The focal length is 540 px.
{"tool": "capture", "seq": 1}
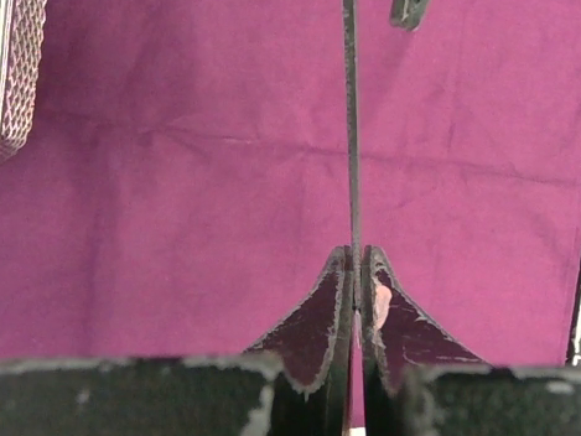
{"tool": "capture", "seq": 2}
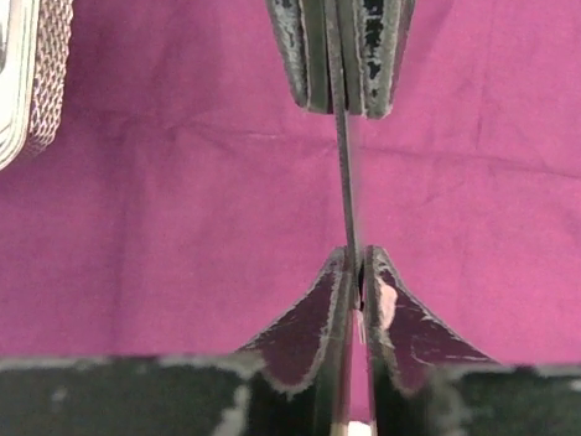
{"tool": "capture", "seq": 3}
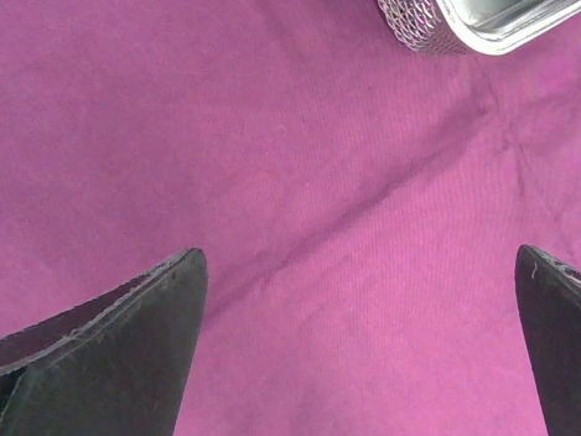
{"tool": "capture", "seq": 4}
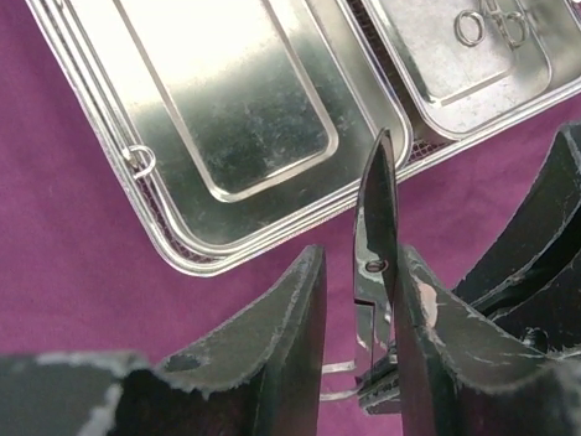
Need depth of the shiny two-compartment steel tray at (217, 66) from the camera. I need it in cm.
36.2 cm
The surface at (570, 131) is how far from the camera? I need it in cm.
11.9 cm
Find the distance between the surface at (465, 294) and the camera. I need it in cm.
15.9 cm
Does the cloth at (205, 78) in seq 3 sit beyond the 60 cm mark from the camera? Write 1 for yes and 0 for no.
0
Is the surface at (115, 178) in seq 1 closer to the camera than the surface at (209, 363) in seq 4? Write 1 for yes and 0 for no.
0
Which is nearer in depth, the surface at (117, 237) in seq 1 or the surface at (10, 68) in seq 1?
The surface at (10, 68) in seq 1
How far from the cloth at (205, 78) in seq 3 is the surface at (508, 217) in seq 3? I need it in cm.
19.2 cm
